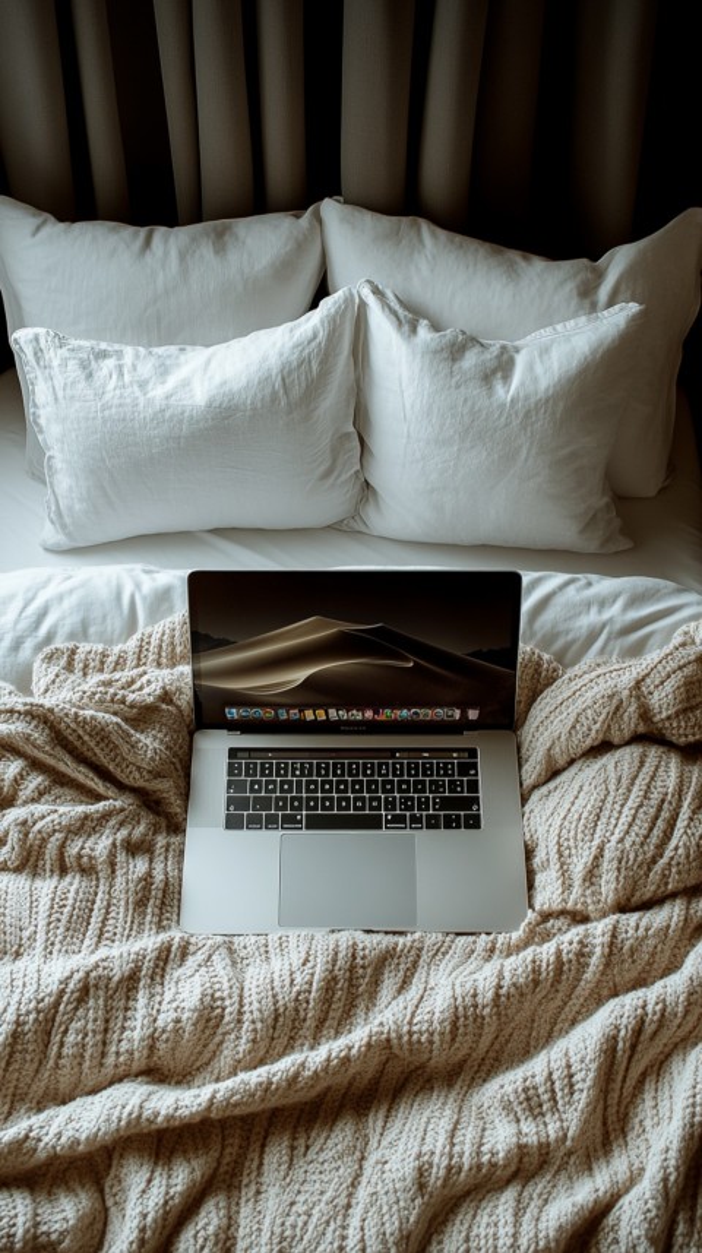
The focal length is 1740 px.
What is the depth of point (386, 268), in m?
2.222
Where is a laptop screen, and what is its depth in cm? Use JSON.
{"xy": [353, 651], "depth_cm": 185.5}
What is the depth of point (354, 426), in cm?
224.7
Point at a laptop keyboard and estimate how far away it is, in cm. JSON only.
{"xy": [353, 791], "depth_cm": 187.9}
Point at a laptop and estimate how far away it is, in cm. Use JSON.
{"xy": [353, 752], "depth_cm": 189.8}
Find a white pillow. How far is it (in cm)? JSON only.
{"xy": [196, 430], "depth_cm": 213.4}
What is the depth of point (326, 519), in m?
2.264
